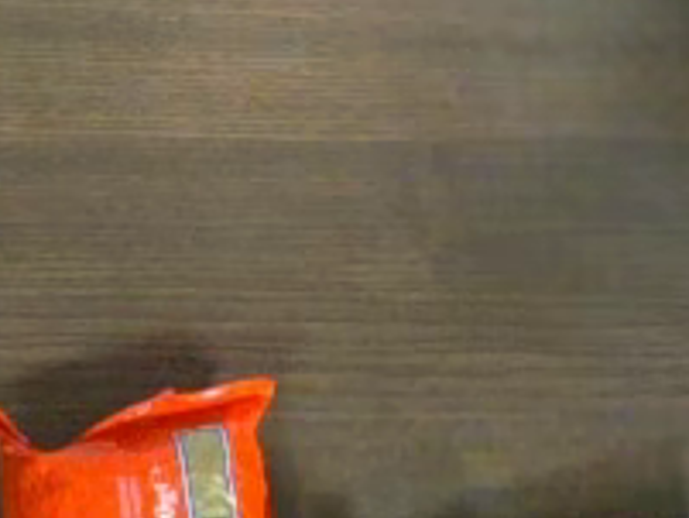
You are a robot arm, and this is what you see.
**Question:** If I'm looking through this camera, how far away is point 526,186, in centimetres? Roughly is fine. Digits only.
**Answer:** 44

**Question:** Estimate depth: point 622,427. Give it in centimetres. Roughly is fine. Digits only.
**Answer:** 42

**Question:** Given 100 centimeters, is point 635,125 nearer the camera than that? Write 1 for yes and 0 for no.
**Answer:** 1

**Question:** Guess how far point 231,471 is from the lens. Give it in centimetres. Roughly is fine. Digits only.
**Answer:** 34

